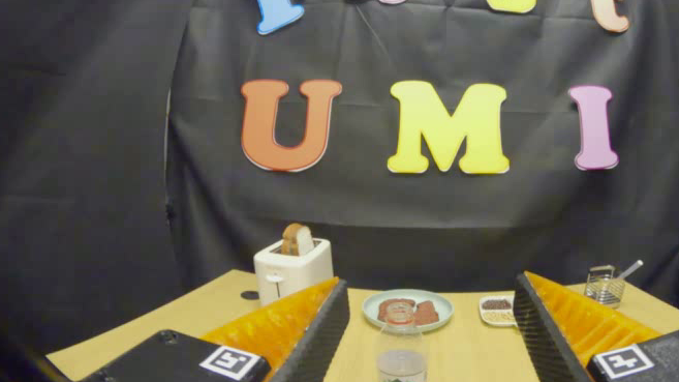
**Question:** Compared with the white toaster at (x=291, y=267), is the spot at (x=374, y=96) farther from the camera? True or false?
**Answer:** True

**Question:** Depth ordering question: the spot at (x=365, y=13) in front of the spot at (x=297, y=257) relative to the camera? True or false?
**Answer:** False

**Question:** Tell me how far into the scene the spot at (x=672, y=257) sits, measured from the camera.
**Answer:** 746 millimeters

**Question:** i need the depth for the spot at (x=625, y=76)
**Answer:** 755 millimeters

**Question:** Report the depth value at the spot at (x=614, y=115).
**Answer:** 785 millimeters

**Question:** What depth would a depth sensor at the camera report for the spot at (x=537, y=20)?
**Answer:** 830 millimeters

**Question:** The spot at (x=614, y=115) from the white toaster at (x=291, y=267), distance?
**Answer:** 1055 millimeters

